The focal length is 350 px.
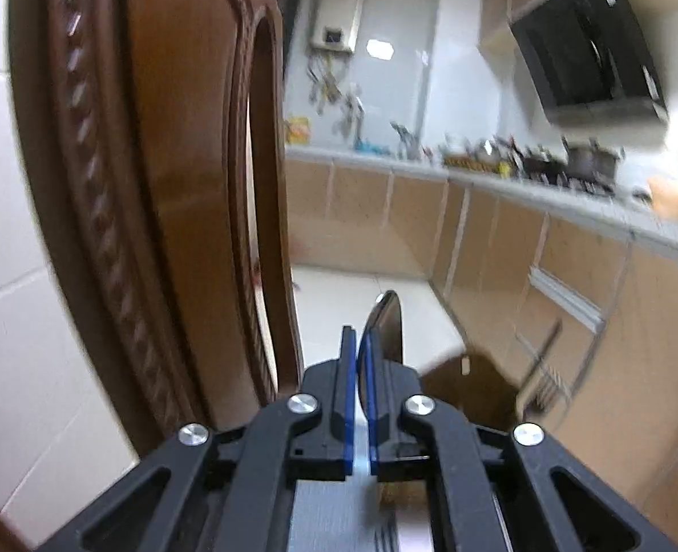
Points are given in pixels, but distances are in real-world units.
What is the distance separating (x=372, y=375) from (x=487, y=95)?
8.381 feet

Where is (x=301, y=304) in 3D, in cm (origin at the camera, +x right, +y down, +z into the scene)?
(-19.8, 14.8, 182.6)

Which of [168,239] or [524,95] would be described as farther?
[524,95]

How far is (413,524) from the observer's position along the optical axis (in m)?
0.329

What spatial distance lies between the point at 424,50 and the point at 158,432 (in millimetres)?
2819

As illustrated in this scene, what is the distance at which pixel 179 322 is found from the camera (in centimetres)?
16.9

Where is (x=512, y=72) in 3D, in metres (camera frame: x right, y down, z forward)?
(1.192, -1.386, 1.903)

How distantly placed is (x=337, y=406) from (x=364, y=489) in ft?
1.252

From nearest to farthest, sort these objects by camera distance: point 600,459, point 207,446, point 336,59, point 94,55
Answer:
point 207,446 < point 94,55 < point 600,459 < point 336,59

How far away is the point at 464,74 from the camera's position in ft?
6.651

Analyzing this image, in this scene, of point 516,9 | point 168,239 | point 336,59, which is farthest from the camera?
point 336,59

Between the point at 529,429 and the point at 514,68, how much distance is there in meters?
2.588

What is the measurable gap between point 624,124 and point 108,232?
1808 mm

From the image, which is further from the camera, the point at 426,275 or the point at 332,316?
the point at 426,275

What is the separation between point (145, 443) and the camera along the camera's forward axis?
137 mm

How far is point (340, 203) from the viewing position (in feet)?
7.214

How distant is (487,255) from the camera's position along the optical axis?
146.9cm

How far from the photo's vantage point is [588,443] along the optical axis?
0.657 meters

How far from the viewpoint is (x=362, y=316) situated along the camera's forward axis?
179.1 centimetres

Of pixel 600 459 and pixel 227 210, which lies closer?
pixel 227 210

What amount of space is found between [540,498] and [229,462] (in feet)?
0.213

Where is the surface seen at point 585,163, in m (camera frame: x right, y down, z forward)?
(0.974, -0.429, 1.086)

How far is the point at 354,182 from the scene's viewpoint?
7.042 feet
